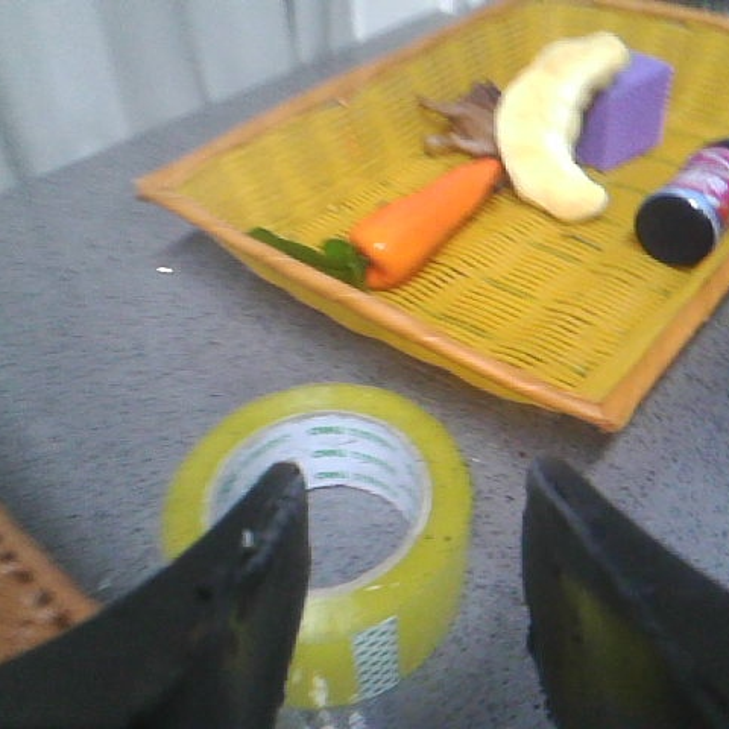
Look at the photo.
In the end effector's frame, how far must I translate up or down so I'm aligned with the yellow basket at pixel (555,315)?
61 millimetres down
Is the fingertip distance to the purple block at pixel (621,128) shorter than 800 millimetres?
yep
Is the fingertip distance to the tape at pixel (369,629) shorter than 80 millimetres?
nope
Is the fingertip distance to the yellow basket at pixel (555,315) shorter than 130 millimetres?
nope
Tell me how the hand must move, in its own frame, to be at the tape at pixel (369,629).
12 millimetres left, 102 millimetres down, 97 millimetres forward
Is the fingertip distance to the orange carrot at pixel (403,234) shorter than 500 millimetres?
yep
